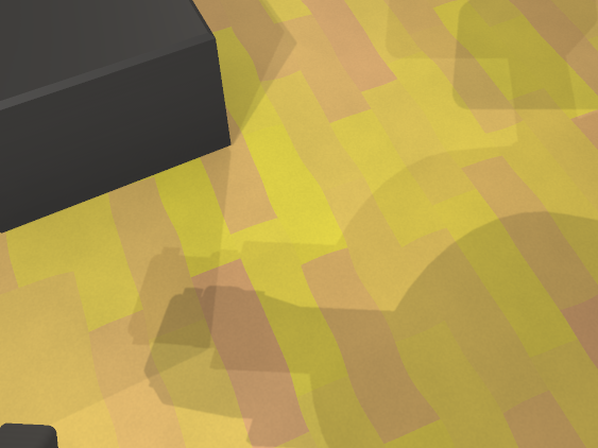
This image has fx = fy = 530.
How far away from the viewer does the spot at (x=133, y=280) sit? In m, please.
0.156 m
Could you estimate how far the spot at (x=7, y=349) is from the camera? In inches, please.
5.7 in
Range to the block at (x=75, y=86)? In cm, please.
13.1 cm
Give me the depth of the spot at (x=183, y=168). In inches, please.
6.9 in
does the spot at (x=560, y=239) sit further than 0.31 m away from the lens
no
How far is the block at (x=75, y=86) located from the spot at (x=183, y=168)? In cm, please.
5.1 cm
